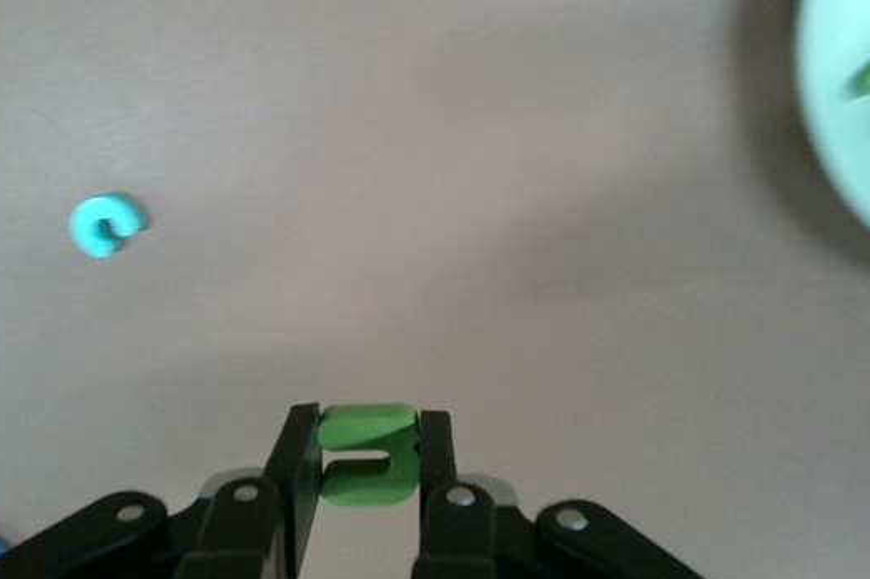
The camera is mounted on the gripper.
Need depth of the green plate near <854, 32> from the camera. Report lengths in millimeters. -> 230 mm
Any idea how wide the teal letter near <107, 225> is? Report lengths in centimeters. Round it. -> 3 cm
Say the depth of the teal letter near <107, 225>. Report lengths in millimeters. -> 259 mm
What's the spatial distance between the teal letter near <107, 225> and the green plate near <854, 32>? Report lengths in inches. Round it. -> 11 in
